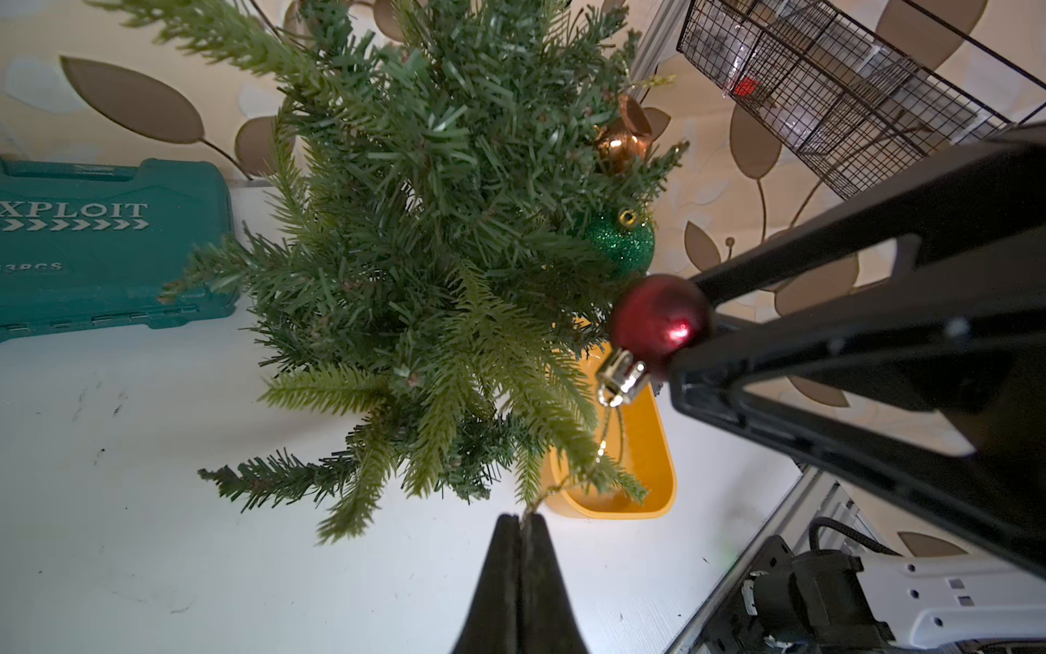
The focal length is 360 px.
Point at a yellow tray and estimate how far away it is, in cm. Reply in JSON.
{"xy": [648, 457], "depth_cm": 46.3}
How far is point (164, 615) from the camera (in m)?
0.269
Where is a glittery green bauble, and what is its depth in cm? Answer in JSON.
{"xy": [626, 246], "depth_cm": 19.5}
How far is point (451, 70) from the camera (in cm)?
13.7
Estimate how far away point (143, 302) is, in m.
0.336
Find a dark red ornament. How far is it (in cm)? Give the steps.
Location: (662, 312)
Edge pixels: (613, 310), (668, 362)
Apparent size = sqrt((668 - 613)^2 + (362 - 310)^2) = 76 px
Physical size: about 2.0 cm
Distance = focal length * physical size / apparent size = 360 * 2.0 / 76 = 9.5 cm
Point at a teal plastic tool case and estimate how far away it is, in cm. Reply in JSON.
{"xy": [103, 230], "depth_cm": 34.6}
